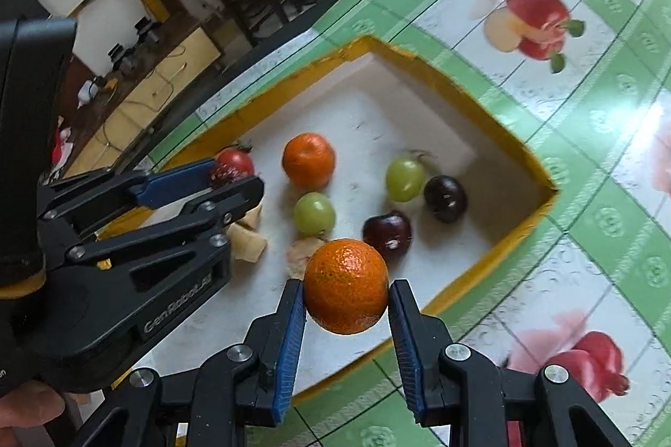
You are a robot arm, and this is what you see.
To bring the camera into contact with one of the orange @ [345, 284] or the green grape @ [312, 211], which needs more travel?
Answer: the green grape
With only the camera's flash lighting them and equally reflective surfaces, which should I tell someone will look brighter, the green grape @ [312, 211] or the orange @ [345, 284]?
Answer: the orange
